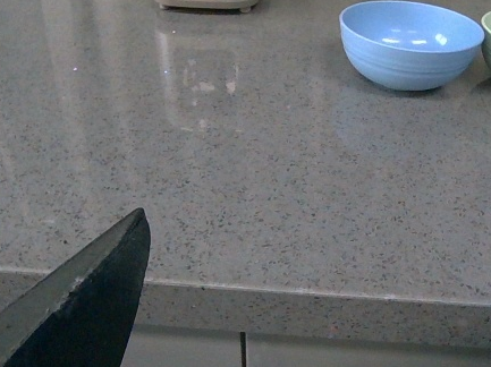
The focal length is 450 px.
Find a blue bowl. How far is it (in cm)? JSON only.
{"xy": [398, 33], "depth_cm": 47.7}
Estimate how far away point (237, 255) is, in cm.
25.3
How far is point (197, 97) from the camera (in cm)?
40.2
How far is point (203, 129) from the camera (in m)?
0.359
